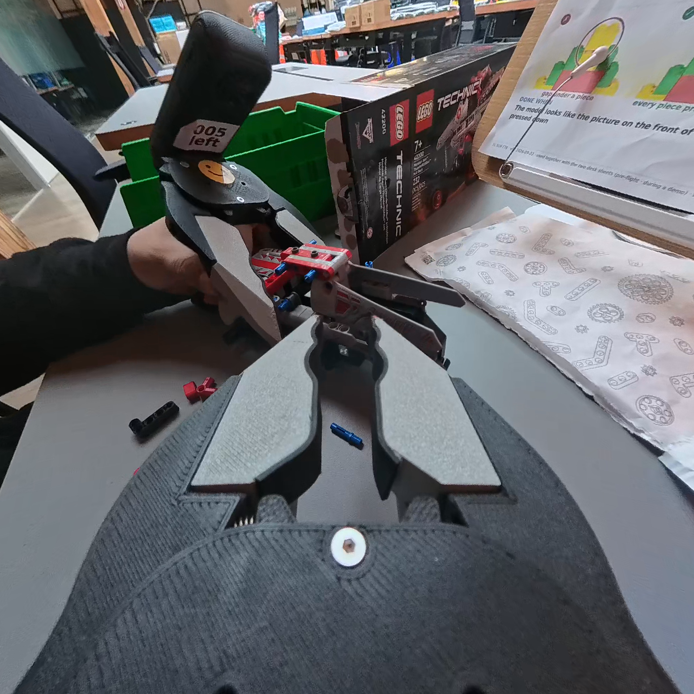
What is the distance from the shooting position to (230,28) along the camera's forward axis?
16.0 cm

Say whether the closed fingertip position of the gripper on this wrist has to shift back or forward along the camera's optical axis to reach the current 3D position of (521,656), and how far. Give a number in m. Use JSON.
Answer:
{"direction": "back", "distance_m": 0.114}

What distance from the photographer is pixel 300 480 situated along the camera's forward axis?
0.235ft

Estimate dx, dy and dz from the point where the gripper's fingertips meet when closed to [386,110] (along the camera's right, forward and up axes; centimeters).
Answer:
(3.5, 9.8, 18.9)

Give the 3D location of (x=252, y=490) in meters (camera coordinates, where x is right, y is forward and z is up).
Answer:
(-0.020, 0.063, -0.031)

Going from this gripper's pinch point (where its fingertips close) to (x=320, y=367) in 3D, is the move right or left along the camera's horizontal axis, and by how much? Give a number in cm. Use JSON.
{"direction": "left", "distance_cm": 2.1}

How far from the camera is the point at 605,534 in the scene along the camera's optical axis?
147 mm

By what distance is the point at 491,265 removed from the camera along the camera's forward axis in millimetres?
277

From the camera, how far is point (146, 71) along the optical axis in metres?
3.65

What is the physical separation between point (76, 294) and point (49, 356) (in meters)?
0.07

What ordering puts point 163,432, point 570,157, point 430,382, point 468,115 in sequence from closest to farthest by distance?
point 430,382
point 163,432
point 570,157
point 468,115

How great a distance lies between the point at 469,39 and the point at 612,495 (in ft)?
18.37

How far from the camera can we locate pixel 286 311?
0.19 meters

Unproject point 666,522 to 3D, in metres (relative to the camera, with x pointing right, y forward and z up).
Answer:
(0.162, 0.148, -0.089)

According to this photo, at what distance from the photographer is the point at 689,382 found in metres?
0.18

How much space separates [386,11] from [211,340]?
3.37m

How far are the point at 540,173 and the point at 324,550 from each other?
1.051ft

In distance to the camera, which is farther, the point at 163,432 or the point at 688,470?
the point at 163,432

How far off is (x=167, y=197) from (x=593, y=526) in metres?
0.31

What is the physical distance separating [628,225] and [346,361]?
0.741 feet

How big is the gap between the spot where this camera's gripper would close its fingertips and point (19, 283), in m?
0.29

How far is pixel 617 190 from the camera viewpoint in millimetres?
218

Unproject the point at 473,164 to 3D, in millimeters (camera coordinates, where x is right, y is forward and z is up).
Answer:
(139, 320, 200)

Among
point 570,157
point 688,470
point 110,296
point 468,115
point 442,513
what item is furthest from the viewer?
point 468,115

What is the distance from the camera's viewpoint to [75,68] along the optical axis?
4.39 meters

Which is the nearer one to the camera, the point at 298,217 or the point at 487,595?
the point at 487,595
